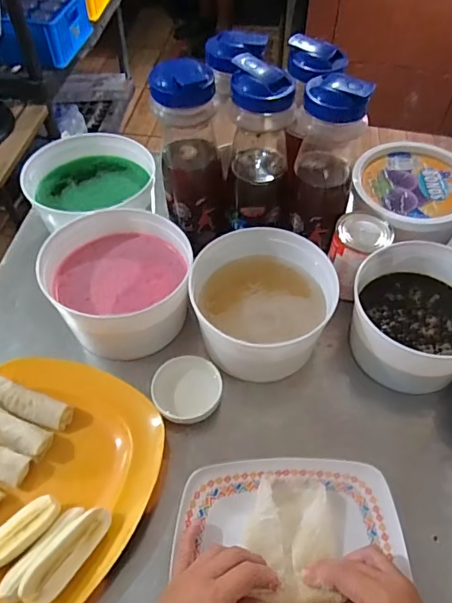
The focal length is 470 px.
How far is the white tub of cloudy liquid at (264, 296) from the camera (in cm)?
57.8
